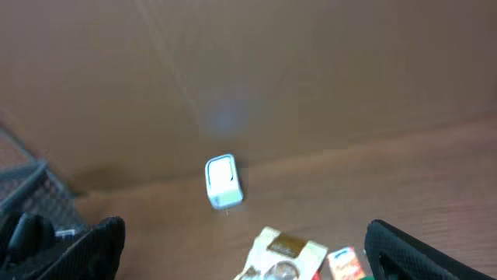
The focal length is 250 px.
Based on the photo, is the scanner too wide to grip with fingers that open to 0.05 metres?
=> Yes
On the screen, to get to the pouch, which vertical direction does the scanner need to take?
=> Down
